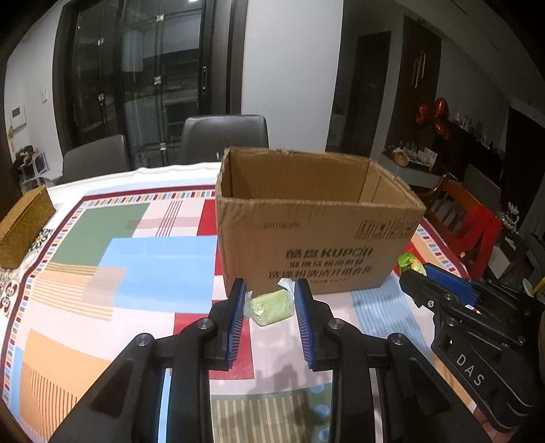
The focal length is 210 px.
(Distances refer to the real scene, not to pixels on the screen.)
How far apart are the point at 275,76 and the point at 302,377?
135.1cm

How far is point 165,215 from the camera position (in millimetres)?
391

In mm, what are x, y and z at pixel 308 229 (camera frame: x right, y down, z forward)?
(35, -2, 189)

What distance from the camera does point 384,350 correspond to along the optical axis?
0.205ft

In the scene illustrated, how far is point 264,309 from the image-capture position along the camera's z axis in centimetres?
10.9

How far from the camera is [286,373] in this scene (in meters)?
0.190

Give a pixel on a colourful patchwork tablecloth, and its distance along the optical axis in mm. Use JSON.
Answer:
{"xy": [119, 259], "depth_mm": 289}

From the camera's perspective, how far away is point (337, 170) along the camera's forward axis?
0.996ft

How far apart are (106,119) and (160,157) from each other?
597 mm

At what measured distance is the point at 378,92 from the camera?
201.6 centimetres

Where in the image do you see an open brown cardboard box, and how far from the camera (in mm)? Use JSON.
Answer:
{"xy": [317, 235], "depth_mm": 195}

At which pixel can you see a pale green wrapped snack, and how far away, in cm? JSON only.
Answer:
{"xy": [271, 307], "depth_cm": 10.9}

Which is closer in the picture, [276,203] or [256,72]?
[276,203]

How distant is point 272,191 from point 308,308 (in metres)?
0.250

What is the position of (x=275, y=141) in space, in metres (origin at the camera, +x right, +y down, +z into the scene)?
(0.035, -0.589, 1.284)

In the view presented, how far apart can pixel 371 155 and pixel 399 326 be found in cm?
271.0

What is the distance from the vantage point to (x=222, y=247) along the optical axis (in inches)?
7.80

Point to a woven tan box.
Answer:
(24, 227)

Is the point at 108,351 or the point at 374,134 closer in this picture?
the point at 108,351

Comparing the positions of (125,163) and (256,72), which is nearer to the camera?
(125,163)

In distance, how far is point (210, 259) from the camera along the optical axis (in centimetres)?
31.2
